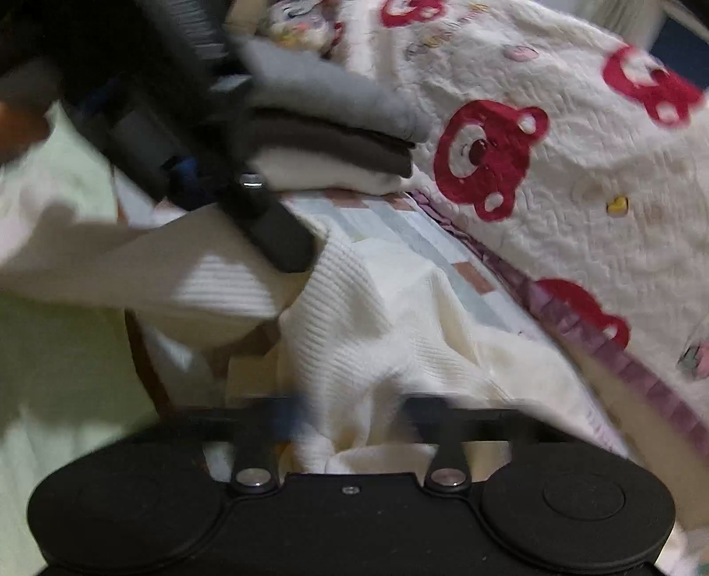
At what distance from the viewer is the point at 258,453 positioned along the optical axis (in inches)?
2.47

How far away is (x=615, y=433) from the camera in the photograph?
361 millimetres

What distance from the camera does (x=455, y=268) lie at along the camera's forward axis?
1.572ft

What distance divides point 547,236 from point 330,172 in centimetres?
36.3

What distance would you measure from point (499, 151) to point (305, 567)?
61.6 cm

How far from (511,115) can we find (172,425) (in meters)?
0.629

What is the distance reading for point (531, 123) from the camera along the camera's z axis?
0.438 metres

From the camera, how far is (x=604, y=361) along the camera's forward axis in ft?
1.327

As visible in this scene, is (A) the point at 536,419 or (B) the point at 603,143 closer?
(A) the point at 536,419

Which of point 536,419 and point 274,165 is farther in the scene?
point 274,165

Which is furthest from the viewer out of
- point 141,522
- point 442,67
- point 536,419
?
point 442,67

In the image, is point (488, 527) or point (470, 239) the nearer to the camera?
point (488, 527)

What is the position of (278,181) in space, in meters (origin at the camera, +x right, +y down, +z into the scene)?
(-0.094, -0.154, 0.396)

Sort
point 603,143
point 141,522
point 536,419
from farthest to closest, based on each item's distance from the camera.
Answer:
point 603,143
point 536,419
point 141,522

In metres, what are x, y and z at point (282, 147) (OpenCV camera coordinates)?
(-0.085, -0.187, 0.362)

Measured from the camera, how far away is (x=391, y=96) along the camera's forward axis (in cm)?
41.4

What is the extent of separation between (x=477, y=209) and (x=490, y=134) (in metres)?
0.148

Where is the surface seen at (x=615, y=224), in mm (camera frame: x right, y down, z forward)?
(409, -118, 371)

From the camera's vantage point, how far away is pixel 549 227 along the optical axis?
45.8 centimetres

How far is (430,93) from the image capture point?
573 millimetres

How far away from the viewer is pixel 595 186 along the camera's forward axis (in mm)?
383

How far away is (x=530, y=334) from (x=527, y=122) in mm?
363

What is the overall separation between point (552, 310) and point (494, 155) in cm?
29.1
